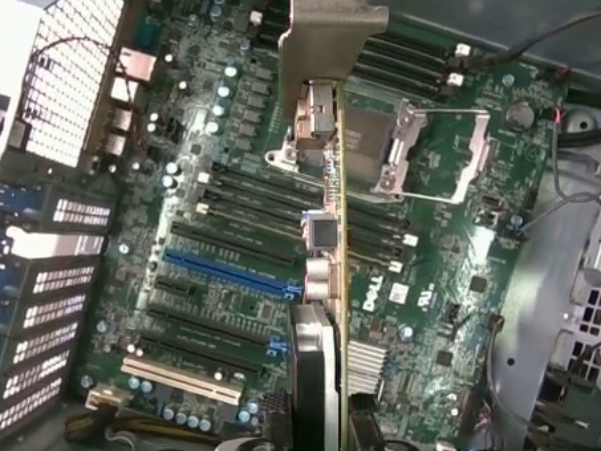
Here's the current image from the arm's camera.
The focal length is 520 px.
> Need depth of pixel <174, 296> from the camera.
about 37.2 cm
> Depth to pixel <234, 316>, please.
about 37.3 cm
> How far does pixel <15, 238> lie from the point of view of this shot?
about 26.4 cm
> What is the depth value of pixel <189, 284>?
about 37.0 cm
> In this picture, how far from the camera is pixel <210, 239>?
about 36.7 cm
> Using depth, how far is pixel <269, 334> from pixel <189, 284>?
about 6.8 cm
> How far is pixel <317, 401> from me, looking through this camera?
about 13.3 cm
> In this picture, how far from the camera is pixel <269, 334>?
about 37.3 cm
